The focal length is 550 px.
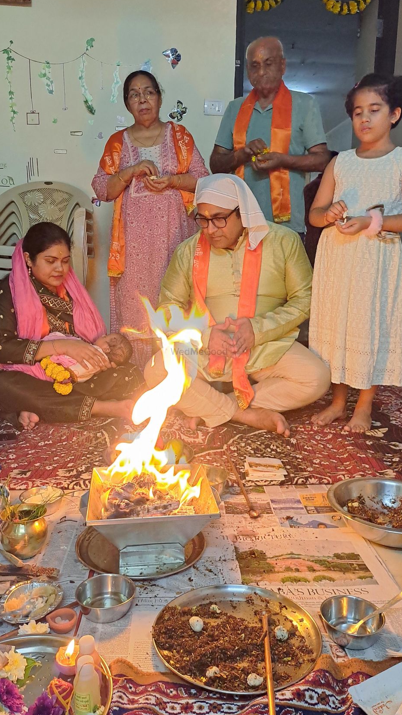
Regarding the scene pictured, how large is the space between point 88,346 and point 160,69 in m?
2.81

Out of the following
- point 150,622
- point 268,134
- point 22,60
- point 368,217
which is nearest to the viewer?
point 150,622

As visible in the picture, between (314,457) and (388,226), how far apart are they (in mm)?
1217

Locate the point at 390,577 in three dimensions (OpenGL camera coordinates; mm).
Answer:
(548, -637, -1600)

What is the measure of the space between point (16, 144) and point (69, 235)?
3.59ft

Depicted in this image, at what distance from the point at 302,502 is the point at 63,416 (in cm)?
152

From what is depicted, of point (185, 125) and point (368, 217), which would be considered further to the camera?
point (185, 125)

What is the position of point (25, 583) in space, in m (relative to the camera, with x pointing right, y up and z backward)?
(-0.47, -0.60, -1.47)

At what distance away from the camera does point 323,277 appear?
3019 mm

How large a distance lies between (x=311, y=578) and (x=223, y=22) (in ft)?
14.9

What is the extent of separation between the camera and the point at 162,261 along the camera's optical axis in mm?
3670

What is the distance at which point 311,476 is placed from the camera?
2351 millimetres

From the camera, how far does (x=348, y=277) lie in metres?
2.88

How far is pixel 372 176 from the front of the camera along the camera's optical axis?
9.30 feet

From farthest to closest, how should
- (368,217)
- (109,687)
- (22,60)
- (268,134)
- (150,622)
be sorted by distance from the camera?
(22,60)
(268,134)
(368,217)
(150,622)
(109,687)

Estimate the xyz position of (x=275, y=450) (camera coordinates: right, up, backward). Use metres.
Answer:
(0.36, -0.45, -2.65)

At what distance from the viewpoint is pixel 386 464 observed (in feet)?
8.29

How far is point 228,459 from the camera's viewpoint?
239cm

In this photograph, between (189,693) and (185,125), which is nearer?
(189,693)

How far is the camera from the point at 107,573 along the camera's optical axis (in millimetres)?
1570

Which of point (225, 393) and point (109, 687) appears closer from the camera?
point (109, 687)

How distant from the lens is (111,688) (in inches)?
44.7

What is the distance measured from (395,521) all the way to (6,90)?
4509 millimetres
